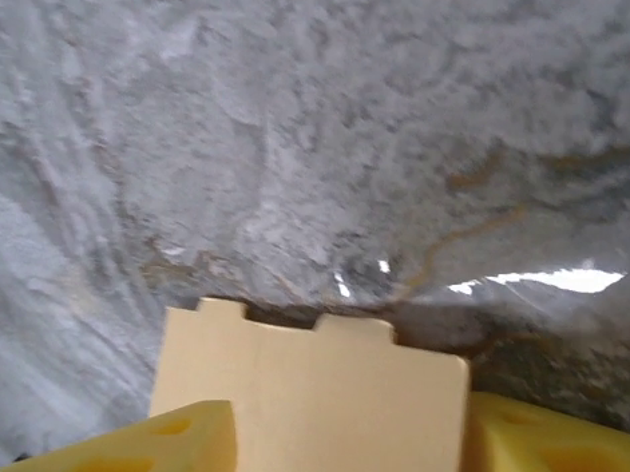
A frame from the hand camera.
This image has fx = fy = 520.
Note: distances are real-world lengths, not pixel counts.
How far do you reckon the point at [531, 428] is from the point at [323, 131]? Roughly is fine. 5 cm
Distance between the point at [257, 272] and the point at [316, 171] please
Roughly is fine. 4 cm
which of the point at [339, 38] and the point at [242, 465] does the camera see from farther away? The point at [242, 465]
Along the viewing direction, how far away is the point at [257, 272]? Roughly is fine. 12 cm
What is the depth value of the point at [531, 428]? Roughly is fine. 7 cm
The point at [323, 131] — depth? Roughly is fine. 8 cm
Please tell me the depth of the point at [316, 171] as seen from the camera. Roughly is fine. 9 cm
